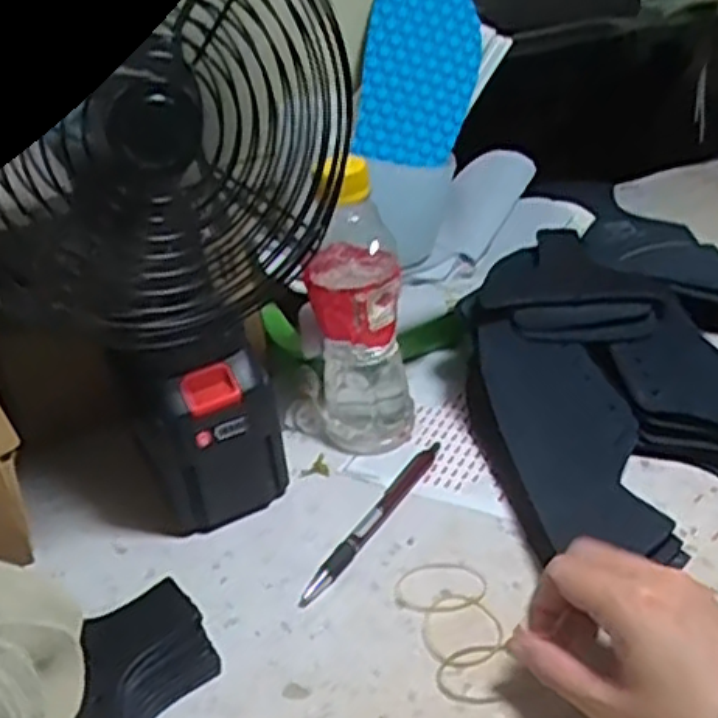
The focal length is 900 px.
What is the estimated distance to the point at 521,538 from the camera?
0.506 metres

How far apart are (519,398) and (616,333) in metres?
0.078

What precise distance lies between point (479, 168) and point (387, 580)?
0.383 m

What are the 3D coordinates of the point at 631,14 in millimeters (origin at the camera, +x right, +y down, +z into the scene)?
(299, -376, 999)

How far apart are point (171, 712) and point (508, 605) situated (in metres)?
0.180

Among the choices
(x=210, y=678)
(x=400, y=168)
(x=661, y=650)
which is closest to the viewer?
(x=661, y=650)

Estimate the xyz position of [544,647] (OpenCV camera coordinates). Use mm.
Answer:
(83, 129, 397)

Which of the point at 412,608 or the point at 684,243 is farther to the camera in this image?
the point at 684,243

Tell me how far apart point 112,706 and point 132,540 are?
14.7 centimetres

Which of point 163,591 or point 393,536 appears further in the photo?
point 393,536

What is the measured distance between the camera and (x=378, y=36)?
72.2cm

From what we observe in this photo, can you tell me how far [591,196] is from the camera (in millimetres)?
889

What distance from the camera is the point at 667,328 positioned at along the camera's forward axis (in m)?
0.570

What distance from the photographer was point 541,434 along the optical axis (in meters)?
0.529

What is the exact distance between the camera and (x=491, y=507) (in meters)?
0.538

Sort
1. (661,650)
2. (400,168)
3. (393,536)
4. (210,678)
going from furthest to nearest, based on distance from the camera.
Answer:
1. (400,168)
2. (393,536)
3. (210,678)
4. (661,650)

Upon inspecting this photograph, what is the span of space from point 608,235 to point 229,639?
19.68 inches

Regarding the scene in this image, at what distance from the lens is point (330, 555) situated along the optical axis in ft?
1.669

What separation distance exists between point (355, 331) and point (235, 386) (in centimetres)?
8.3

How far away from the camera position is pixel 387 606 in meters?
0.473

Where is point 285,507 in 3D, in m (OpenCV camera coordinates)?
(-0.046, 0.092, 0.553)

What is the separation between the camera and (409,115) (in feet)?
2.372

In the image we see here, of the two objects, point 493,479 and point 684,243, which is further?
point 684,243
